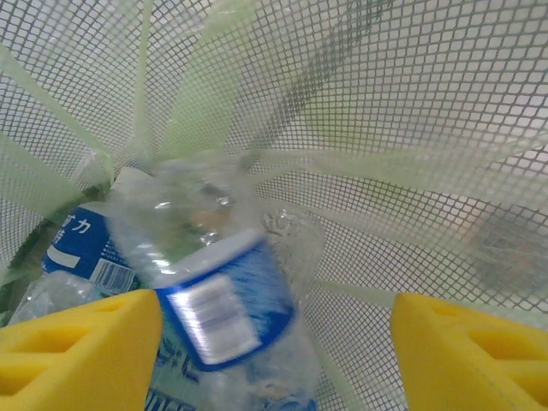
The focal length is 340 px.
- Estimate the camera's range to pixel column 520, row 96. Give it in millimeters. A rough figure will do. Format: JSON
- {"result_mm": 96}
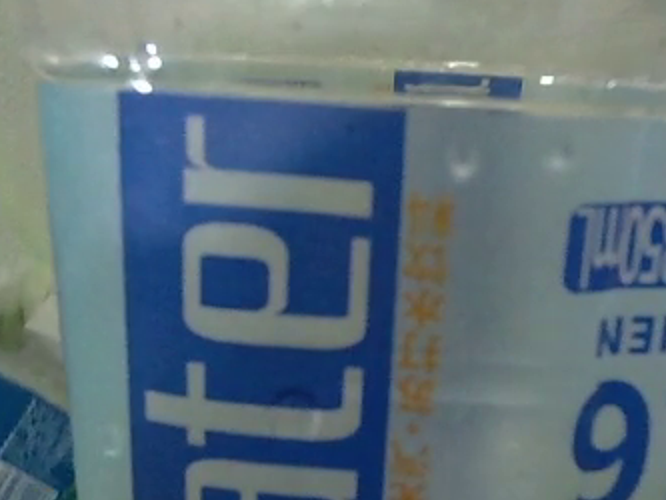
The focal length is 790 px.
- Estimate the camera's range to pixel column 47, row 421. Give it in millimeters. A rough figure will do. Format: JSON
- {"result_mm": 284}
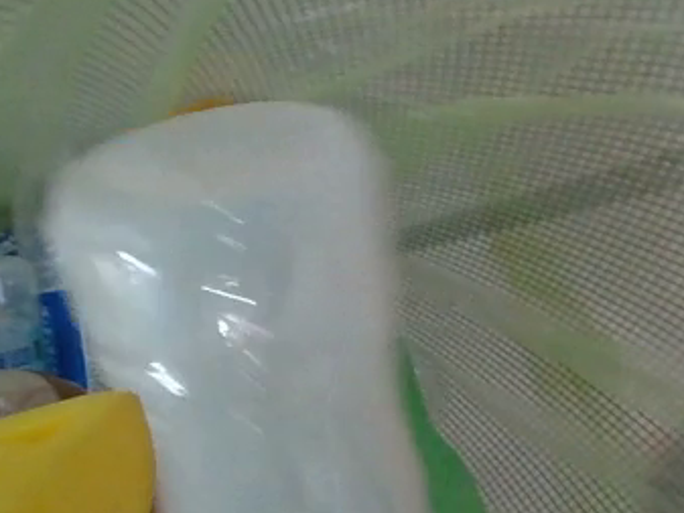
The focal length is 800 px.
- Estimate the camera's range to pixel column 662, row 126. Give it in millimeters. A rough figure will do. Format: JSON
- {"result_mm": 191}
